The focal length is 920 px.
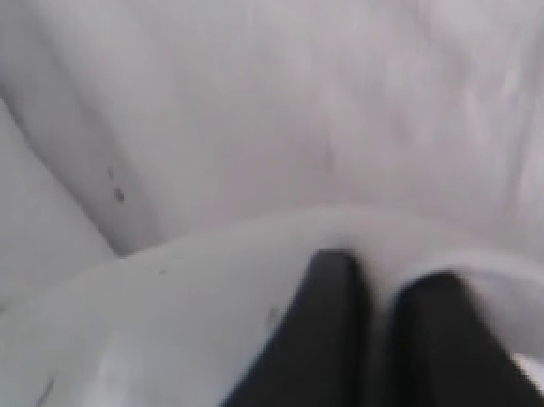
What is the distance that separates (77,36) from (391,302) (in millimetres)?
259

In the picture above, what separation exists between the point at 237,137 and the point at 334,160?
0.037 meters

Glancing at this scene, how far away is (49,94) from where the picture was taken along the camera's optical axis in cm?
34.7

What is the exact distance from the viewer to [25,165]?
0.347 metres

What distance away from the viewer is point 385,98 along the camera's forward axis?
26.9 centimetres

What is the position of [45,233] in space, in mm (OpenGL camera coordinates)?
(-77, -9, -338)

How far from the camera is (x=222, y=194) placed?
0.986 ft

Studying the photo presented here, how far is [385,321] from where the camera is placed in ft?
0.354

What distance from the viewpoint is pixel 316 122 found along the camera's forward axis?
0.925 feet

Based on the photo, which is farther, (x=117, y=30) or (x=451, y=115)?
(x=117, y=30)

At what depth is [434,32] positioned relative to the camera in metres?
0.260

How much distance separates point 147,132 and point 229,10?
51 mm

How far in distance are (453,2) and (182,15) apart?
9.9cm

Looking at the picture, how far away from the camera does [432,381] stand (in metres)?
0.087

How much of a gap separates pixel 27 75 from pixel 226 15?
0.093 meters

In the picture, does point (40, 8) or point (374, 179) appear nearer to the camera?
point (374, 179)

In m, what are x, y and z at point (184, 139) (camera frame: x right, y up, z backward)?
(-0.029, 0.021, -0.310)

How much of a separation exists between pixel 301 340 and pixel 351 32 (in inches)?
7.56

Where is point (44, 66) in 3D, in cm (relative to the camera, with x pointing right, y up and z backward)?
(-8.4, 5.1, -35.0)

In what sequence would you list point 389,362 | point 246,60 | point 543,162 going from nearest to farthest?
1. point 389,362
2. point 543,162
3. point 246,60

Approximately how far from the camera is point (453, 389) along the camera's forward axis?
0.085 metres

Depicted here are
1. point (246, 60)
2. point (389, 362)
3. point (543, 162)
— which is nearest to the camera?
point (389, 362)

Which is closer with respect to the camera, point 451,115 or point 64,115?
point 451,115
